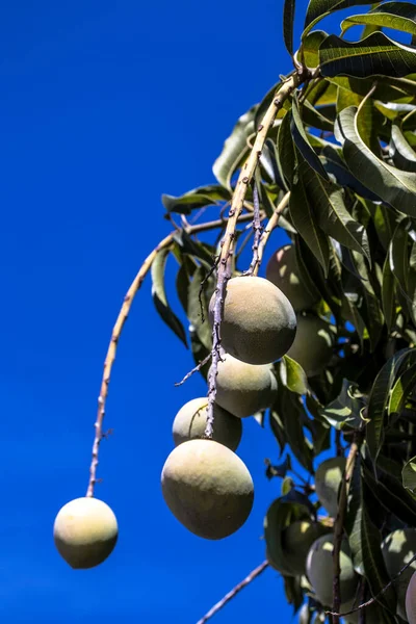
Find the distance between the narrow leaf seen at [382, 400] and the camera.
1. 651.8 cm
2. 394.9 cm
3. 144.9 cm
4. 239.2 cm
3.
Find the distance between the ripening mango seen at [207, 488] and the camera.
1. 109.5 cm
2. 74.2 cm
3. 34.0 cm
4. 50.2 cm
1.
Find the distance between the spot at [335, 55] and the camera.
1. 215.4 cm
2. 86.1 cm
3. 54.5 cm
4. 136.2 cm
4.
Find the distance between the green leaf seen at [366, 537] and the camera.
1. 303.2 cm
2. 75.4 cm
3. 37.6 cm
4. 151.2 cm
4.
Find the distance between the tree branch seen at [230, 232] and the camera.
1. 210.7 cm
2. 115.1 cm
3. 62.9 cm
2.
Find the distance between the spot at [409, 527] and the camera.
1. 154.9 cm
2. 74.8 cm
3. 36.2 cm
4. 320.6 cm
1.
